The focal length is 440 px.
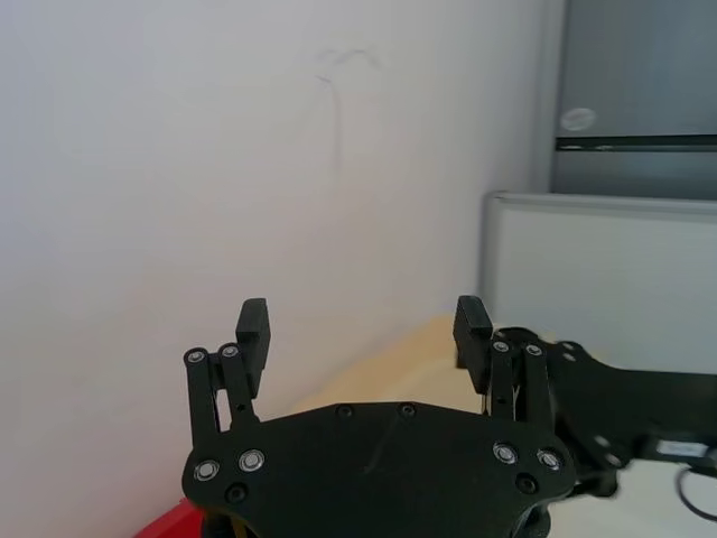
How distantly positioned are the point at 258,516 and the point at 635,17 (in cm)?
120.3

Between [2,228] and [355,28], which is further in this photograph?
[355,28]

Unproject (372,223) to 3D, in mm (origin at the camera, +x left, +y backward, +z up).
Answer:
(-19, -624, 71)

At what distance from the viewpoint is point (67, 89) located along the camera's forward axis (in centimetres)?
31.4

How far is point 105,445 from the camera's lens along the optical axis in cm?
38.0

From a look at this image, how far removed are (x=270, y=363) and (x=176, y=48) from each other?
1.089ft

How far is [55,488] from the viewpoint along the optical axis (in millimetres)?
354

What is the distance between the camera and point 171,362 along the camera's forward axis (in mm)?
416

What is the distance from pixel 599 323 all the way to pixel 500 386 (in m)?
0.81

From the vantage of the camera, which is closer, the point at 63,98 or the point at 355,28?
the point at 63,98

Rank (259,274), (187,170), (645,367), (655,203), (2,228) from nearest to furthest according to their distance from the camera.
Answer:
(2,228) → (187,170) → (259,274) → (655,203) → (645,367)

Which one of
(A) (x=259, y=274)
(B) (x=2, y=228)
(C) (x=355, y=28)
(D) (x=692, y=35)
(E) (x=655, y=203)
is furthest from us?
(D) (x=692, y=35)

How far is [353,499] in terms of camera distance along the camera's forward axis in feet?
0.30

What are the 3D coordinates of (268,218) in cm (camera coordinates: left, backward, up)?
(9.8, -47.7, 6.1)

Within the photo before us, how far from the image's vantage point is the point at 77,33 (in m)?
0.31

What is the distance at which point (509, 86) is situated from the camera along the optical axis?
91.0 cm

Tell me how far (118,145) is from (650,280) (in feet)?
2.71

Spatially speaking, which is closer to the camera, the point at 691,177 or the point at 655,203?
the point at 655,203

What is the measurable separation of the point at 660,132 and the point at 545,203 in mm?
373

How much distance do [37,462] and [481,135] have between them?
0.81 m

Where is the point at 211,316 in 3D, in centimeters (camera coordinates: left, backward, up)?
(14.8, -44.1, -4.2)

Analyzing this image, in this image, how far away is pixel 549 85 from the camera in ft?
3.47

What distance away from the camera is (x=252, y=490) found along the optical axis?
93mm
